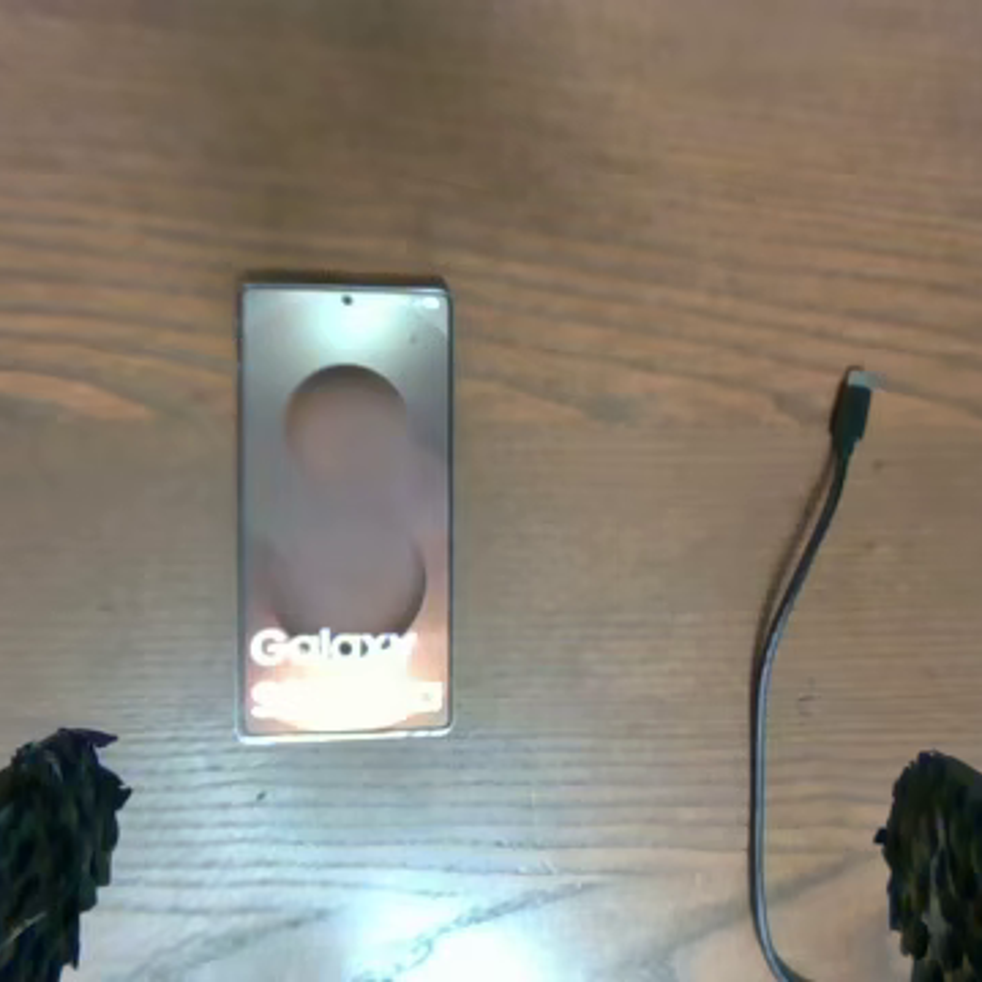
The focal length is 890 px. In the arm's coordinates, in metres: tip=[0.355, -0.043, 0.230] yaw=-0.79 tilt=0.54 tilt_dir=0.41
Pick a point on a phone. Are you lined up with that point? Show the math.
Phone: at (345, 342)
Where the gripper would land: (361, 611)
Offset right in the picture ≈ -0.008 m
Offset up in the picture ≈ 0.098 m
Picture right, in the arm's axes = (cos(yaw), sin(yaw)) = (cos(-0.79), sin(-0.79)) = (0.704, -0.710)
Picture up, in the arm's axes = (-sin(yaw), cos(yaw)) = (0.710, 0.704)
Move = offset right · picture right + offset up · picture up = -0.008 · (0.704, -0.710) + 0.098 · (0.710, 0.704) = (0.064, 0.075) m
New position = tip + move = (0.355, -0.043) + (0.064, 0.075) = (0.419, 0.032) m
Distance to move = √(0.064² + 0.075²) = 0.099 m
Lined up (within 0.02 m)? 0.099 ≥ 0.02, so no
